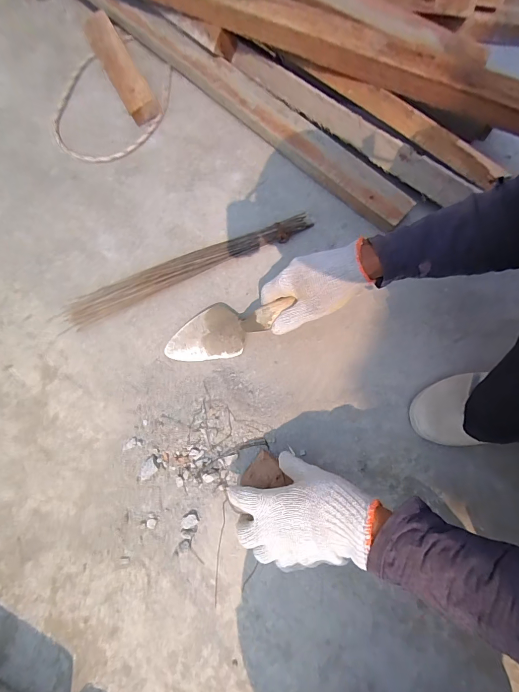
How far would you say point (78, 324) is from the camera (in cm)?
55.6

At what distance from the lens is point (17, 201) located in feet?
2.090

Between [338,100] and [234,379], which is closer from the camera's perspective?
[234,379]

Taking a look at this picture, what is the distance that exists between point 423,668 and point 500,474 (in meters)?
0.255

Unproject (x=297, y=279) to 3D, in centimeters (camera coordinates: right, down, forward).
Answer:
(4.5, -8.0, 42.6)

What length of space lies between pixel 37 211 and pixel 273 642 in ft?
2.508

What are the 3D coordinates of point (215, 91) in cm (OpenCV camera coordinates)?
(-8.1, -46.8, 65.2)

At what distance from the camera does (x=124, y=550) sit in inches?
18.04

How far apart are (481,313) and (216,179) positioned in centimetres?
50.3

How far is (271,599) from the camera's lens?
1.452ft

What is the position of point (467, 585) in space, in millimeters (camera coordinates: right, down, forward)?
(155, 179, 262)

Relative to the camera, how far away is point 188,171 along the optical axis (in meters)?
0.651

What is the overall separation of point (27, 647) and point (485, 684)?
1.821 ft

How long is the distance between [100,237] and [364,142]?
478 millimetres

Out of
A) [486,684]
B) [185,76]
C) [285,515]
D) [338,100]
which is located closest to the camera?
[285,515]

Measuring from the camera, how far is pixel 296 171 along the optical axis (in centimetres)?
63.0

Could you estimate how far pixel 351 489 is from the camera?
1.138 feet

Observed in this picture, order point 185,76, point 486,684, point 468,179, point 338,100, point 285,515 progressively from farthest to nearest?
point 185,76, point 338,100, point 468,179, point 486,684, point 285,515

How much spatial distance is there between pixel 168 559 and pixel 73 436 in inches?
8.58

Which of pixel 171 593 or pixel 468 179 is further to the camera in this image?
pixel 468 179

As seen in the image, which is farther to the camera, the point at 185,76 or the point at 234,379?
the point at 185,76

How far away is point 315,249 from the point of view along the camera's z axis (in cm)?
60.8

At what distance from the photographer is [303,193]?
62.3cm
